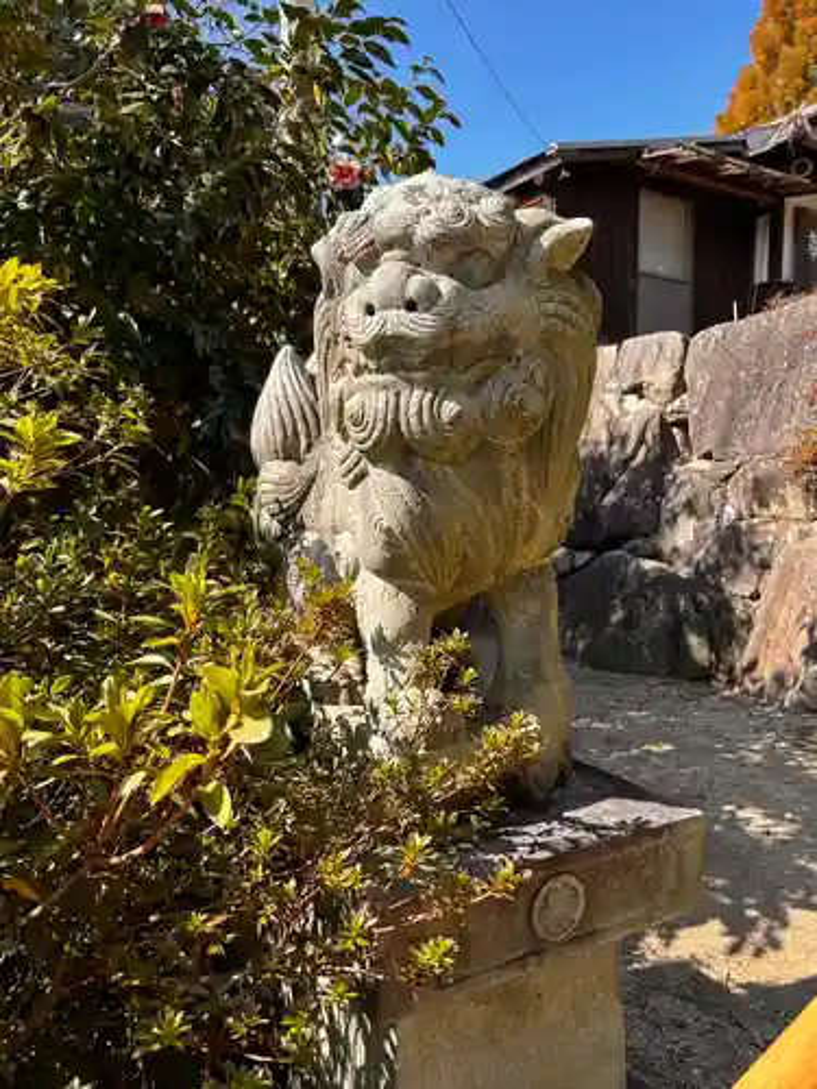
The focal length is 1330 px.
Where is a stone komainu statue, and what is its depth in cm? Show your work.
Position in the image: (441, 434)
Edge pixels: (432, 173), (545, 787)
Apparent span = sqrt((545 - 432)^2 + (787 - 173)^2) = 624 px
Physical span ≈ 83.4 cm
Distance = focal length * physical span / apparent span = 1330 * 83.4 / 624 = 177.8 cm
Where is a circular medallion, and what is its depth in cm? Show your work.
Position in the image: (558, 907)
Edge pixels: (545, 939), (571, 874)
Apparent span = sqrt((571 - 545)^2 + (939 - 874)^2) = 70 px
Physical span ≈ 9.5 cm
Distance = focal length * physical span / apparent span = 1330 * 9.5 / 70 = 180.5 cm
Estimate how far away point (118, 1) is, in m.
2.397
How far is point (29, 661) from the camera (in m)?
1.573
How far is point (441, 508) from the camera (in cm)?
176.7
